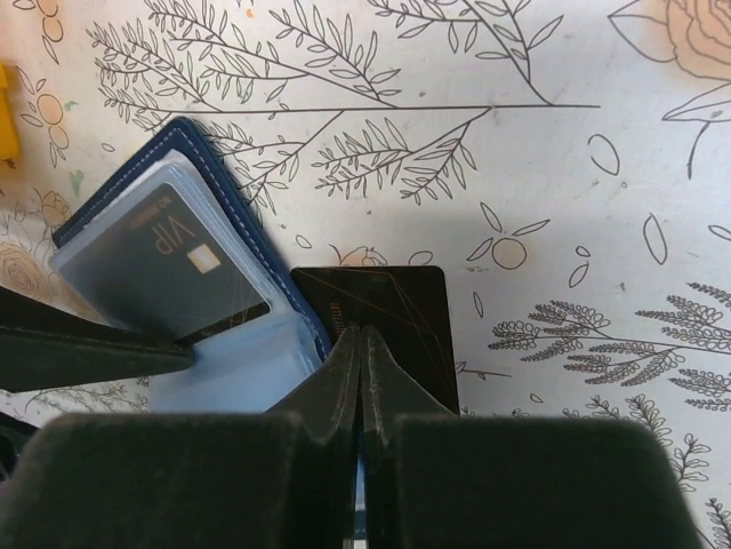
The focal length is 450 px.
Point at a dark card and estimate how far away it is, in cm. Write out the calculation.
Position in the image: (155, 273)
Edge pixels: (113, 225), (203, 337)
Size in pixels = √((203 − 113)² + (337 − 225)²) = 144 px
Physical size ≈ 5.1 cm
Distance = focal length × physical size / size in pixels = 450 × 5.1 / 144 = 15.9 cm
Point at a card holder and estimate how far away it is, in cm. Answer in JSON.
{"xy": [252, 363], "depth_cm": 16.2}
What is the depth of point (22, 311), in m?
0.146
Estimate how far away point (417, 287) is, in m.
0.138
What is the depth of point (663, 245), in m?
0.108
